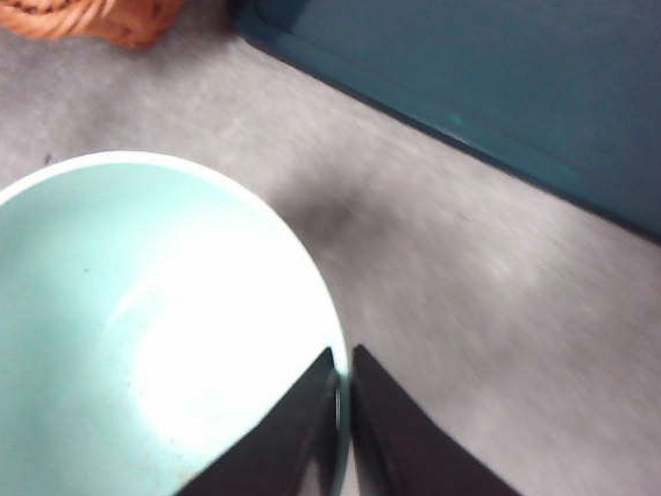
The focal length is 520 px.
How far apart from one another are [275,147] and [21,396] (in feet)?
0.446

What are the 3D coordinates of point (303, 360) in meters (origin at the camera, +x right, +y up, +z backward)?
(-0.008, -0.032, -0.151)

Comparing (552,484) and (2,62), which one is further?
(2,62)

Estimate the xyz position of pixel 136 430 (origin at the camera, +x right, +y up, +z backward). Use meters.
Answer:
(-0.058, -0.055, -0.162)

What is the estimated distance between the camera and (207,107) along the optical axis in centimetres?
24.6

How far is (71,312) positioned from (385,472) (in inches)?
4.67

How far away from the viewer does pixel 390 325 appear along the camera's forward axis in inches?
8.13

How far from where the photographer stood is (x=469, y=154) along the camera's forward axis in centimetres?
21.6

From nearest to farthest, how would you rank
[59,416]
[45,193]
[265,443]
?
[265,443] → [45,193] → [59,416]

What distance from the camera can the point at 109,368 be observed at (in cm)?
16.5

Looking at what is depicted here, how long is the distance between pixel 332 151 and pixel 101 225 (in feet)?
0.358

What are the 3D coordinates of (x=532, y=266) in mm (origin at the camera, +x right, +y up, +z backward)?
(78, -7, -201)

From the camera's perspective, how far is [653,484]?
0.580 ft

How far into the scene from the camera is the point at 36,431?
0.495ft

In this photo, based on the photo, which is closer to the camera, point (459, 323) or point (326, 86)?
point (459, 323)

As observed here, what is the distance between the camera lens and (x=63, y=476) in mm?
150

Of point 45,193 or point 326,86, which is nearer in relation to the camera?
point 45,193

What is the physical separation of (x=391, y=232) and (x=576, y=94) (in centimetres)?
9.2

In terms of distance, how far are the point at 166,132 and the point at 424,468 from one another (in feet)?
0.700

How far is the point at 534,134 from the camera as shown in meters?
0.208

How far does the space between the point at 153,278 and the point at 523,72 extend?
16.6 centimetres

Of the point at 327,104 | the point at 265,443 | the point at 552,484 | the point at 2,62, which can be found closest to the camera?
the point at 265,443

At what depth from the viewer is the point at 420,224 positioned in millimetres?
214
